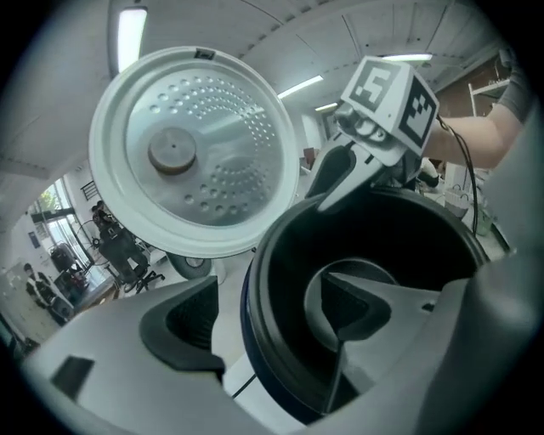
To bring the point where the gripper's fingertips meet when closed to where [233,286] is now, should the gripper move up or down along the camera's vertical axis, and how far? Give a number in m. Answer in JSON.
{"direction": "down", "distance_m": 0.777}

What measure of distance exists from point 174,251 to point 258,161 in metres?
0.154

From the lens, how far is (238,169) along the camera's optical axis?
155mm

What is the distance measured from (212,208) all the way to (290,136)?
18.3 cm

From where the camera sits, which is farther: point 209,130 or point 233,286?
point 233,286

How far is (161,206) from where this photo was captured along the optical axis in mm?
90

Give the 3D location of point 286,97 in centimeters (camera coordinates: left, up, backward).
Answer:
(-51.1, 386.2, -332.7)

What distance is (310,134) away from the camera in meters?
4.617

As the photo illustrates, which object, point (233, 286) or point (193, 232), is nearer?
point (193, 232)

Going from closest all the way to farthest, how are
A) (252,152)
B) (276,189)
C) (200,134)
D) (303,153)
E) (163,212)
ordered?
(163,212) → (200,134) → (252,152) → (276,189) → (303,153)

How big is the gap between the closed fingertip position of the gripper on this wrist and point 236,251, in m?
0.054

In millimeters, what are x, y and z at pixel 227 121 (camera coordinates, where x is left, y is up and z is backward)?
(55, 118, -136)

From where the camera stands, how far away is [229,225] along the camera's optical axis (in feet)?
0.466

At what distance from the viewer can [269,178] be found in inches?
7.55

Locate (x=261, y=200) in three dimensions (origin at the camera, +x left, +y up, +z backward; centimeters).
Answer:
(1.4, 2.1, -18.0)

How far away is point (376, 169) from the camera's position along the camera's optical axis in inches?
4.05

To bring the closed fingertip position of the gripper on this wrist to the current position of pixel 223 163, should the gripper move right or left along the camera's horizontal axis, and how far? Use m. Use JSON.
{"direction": "left", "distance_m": 0.063}

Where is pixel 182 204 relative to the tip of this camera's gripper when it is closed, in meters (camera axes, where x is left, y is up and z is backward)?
(0.091, 0.063, 0.005)

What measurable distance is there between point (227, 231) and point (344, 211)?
5.92 inches

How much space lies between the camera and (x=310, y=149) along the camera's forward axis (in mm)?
4548

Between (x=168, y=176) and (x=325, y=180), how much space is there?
0.190 metres

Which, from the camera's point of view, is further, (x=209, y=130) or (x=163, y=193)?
(x=209, y=130)

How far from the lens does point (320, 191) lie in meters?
0.182

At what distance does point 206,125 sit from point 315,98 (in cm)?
577.4

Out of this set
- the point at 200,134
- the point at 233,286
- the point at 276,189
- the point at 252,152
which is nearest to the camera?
the point at 200,134

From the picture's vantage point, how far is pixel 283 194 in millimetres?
202

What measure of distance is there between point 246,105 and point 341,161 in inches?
6.22
